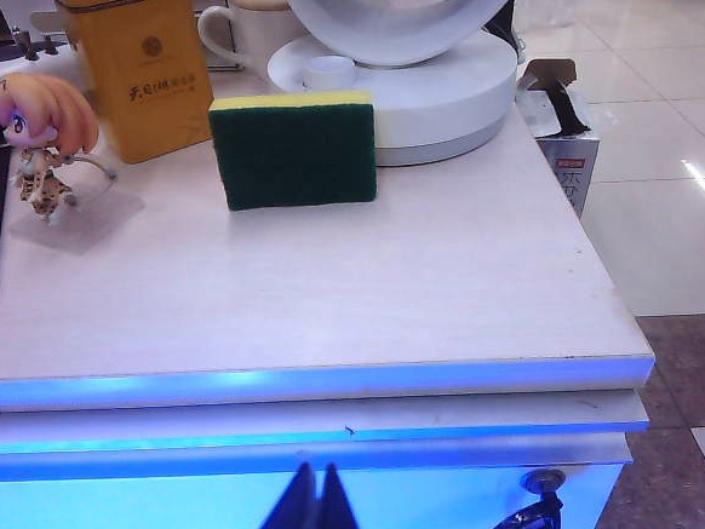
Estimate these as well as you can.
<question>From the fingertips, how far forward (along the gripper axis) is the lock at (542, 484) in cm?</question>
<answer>12.8 cm</answer>
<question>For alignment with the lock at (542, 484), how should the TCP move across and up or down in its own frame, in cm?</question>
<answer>right 9.9 cm and down 17.5 cm</answer>
